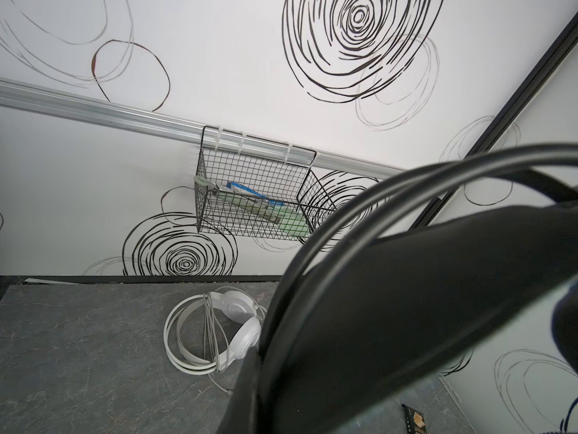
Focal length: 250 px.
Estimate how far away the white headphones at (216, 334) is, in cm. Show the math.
Real size: about 17.6 cm
Opposite edges: (204, 293), (226, 366)
Size in the image = sqrt((226 - 204)^2 + (366 - 293)^2) = 76 px
Distance = focal length * real size / size in the image = 250 * 17.6 / 76 = 57.9 cm
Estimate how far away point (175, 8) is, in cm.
39.5
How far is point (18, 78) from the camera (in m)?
0.403
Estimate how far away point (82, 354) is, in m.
0.508
